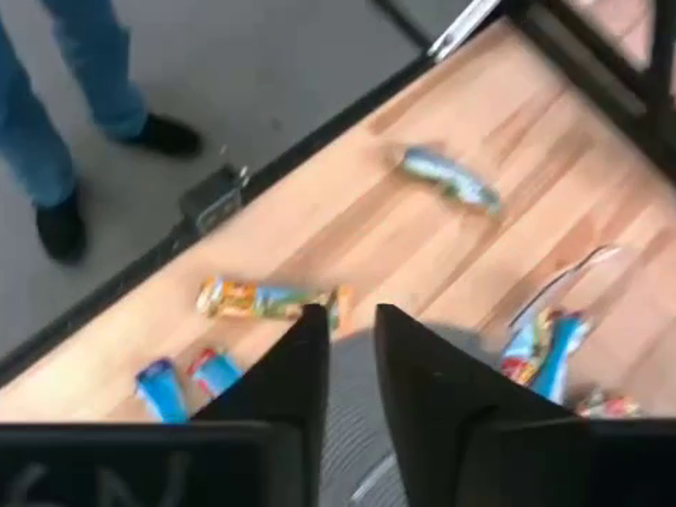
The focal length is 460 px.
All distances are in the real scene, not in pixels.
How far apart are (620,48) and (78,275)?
1231mm

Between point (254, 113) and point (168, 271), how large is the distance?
1061 mm

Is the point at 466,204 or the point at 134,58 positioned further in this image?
the point at 134,58

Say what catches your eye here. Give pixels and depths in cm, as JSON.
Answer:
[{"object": "blue bars", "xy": [164, 392], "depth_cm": 36.2}]

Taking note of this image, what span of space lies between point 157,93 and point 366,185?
110.5cm

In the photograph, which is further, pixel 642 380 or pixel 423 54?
pixel 423 54

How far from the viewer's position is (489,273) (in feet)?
1.528

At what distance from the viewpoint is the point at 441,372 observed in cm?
7.3

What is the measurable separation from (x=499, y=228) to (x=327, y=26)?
1.266 m

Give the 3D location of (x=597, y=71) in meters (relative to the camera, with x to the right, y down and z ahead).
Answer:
(0.302, -0.212, 0.542)

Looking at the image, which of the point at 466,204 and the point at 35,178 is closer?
the point at 466,204

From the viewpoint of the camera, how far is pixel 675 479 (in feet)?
0.121

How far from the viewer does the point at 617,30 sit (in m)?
0.569

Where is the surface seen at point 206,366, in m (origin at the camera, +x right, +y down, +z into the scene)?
(-0.109, 0.094, 0.375)

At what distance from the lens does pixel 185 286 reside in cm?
40.7

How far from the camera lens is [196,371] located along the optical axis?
37.3cm

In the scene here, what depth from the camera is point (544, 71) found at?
54.6 centimetres

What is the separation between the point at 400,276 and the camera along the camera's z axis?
0.448 meters
